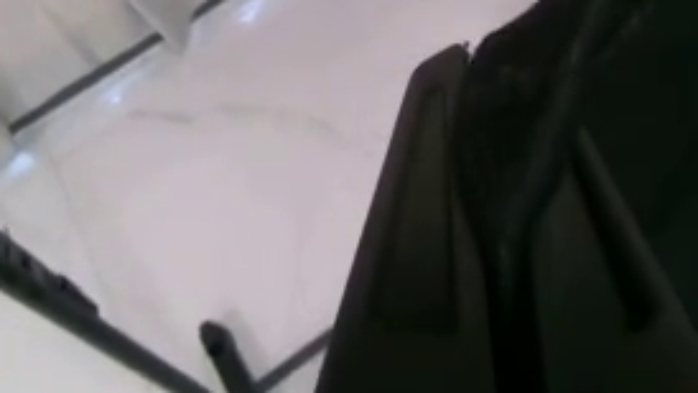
distance from camera to the spot at 92,215?
=> 1.44 meters
distance from camera to the spot at 301,108?
=> 1.43 meters
distance from camera to the spot at 357,172?
=> 1.34 meters
distance from camera to the spot at 54,100?
=> 1.57 meters
